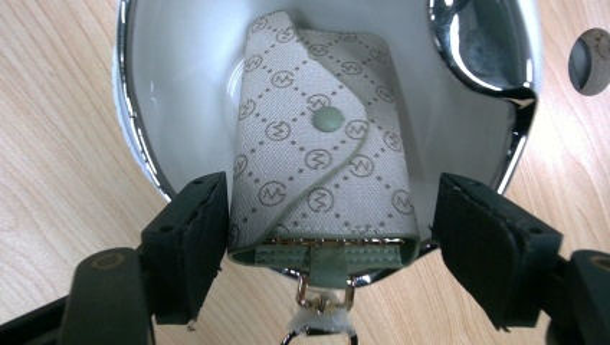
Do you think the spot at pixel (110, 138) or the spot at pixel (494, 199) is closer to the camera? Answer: the spot at pixel (494, 199)
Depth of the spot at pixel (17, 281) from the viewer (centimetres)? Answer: ~15.9 cm
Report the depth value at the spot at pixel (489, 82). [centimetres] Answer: ~7.5 cm
